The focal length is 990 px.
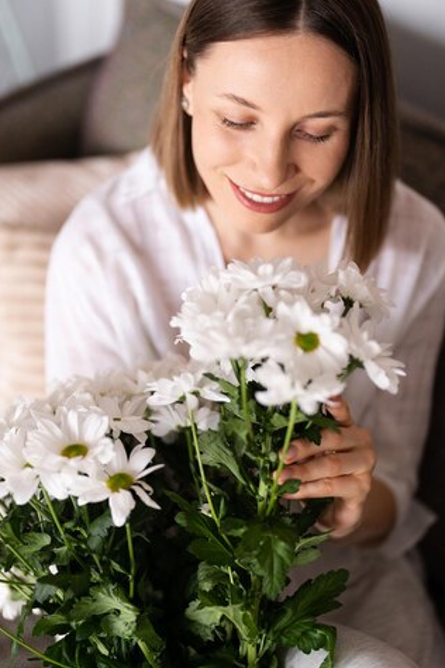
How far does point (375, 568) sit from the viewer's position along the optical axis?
1.38 m

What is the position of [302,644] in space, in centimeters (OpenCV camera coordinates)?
(7, 27, 88)

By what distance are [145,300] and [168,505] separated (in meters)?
0.35

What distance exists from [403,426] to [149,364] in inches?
18.2

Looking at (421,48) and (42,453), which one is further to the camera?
(421,48)

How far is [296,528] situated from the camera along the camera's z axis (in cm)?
84

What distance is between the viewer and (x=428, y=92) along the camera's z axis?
5.35ft

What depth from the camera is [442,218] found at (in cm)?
132

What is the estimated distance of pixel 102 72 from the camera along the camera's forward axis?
5.70 feet

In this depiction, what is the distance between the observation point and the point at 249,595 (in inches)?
33.2

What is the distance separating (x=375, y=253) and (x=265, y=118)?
0.33 m

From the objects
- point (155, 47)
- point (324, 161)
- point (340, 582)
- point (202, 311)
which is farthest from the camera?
point (155, 47)

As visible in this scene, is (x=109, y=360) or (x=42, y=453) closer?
(x=42, y=453)

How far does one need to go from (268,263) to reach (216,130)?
32 centimetres

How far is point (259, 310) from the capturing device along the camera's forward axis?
2.43ft

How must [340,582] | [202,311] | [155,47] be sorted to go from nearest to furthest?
[202,311] → [340,582] → [155,47]

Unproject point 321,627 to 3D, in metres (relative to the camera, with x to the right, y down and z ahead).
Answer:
(0.09, 0.26, 0.89)

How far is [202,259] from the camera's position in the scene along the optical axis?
1.28 meters

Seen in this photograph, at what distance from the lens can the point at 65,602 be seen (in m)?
0.85

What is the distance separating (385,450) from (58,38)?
59.3 inches

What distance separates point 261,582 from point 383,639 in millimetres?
482

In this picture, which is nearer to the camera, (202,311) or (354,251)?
(202,311)

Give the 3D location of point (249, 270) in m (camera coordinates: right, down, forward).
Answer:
(0.02, -0.05, 0.77)
